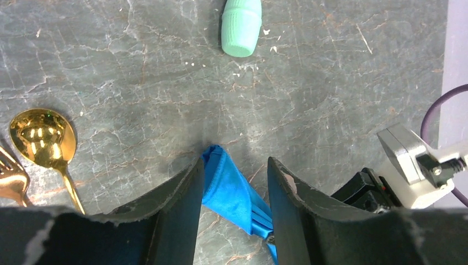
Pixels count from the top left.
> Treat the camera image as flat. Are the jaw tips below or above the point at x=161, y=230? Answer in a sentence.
The jaw tips appear above the point at x=161, y=230 in the camera image.
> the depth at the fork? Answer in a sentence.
The fork appears at a camera distance of 19.5 cm.
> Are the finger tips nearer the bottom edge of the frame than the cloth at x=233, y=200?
No.
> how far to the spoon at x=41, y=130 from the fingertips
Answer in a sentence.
The Euclidean distance from the gripper fingertips to the spoon at x=41, y=130 is 15.4 cm.
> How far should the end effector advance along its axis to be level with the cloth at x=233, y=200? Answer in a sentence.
The approach-axis offset between the TCP and the cloth is 1.3 cm.
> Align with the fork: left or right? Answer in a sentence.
Measured against the claw, the fork lies left.
